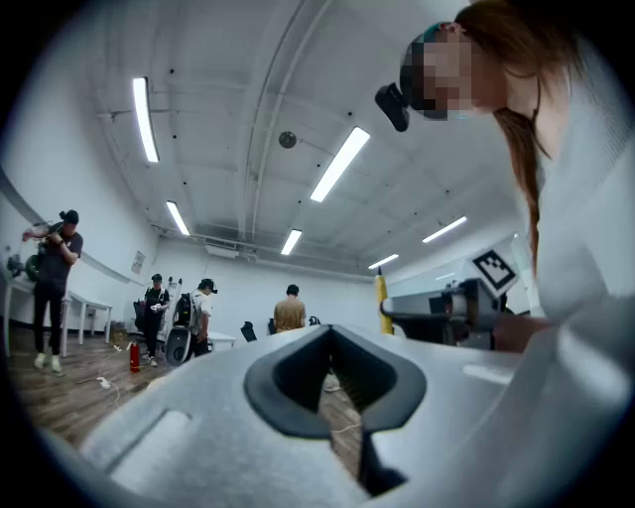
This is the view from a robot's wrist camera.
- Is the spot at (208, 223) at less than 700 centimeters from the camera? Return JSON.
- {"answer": true}
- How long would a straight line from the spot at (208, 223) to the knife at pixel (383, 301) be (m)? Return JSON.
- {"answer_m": 4.292}
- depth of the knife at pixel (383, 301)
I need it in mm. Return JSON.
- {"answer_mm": 169}
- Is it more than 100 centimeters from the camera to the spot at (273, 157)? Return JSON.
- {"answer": true}
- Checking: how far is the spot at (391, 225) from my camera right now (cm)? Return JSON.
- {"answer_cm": 387.1}
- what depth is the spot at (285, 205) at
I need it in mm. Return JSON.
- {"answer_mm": 3131}
